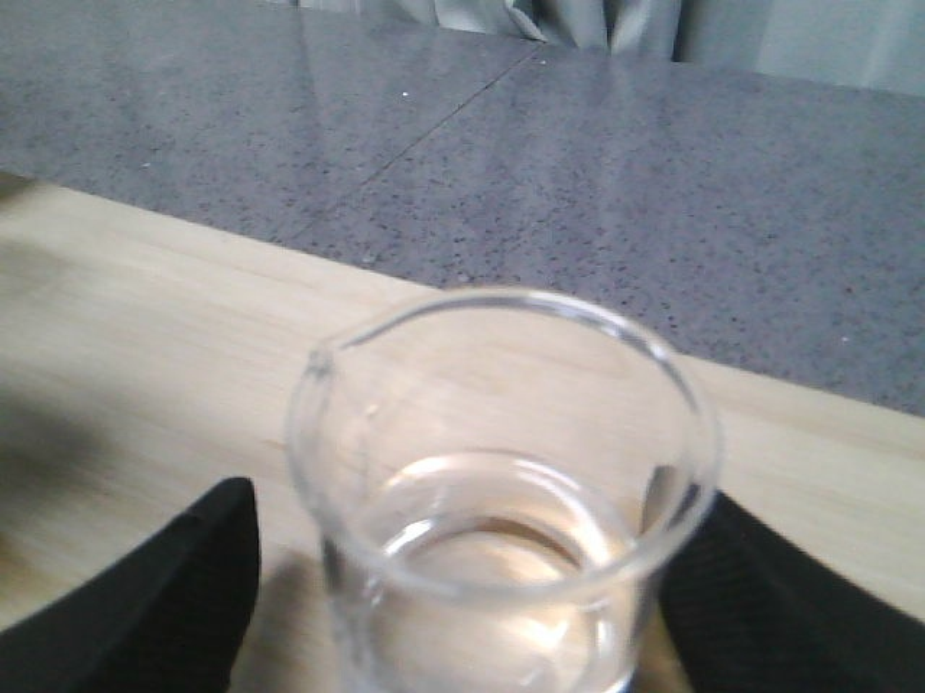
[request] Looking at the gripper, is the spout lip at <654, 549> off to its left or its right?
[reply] Right for the spout lip at <654, 549>.
